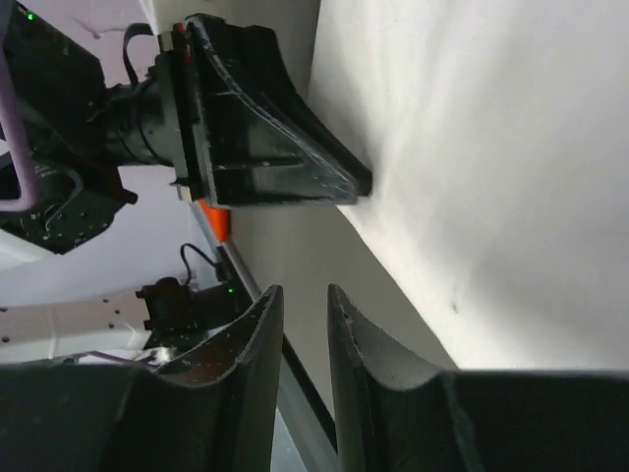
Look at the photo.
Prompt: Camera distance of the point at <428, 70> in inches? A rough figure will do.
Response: 6 in

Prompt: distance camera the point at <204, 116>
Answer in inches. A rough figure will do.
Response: 8 in

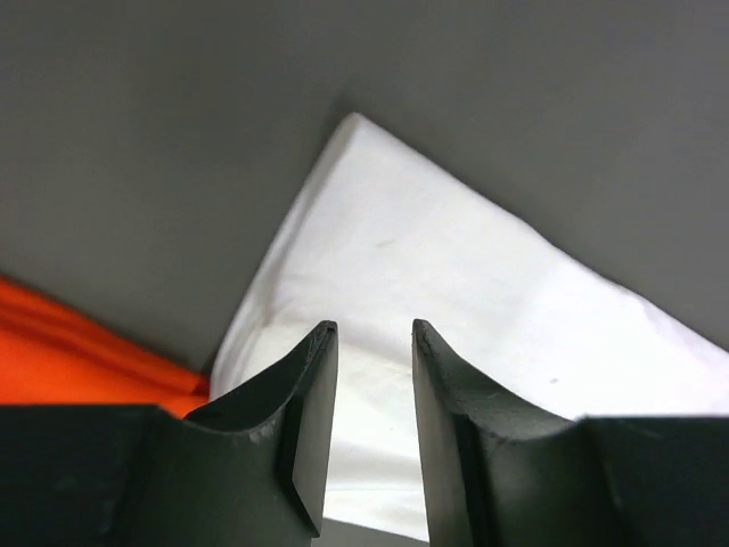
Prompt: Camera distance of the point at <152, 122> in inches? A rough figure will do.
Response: 8 in

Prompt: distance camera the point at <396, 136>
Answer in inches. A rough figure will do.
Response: 9 in

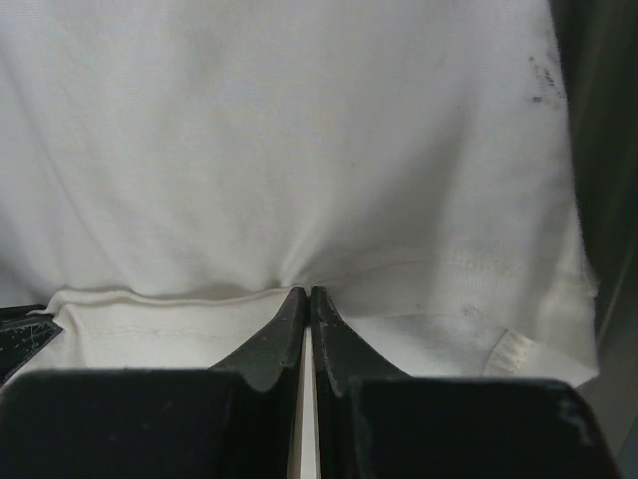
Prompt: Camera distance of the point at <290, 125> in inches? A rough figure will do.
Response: 5 in

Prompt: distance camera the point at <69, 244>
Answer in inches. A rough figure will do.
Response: 7 in

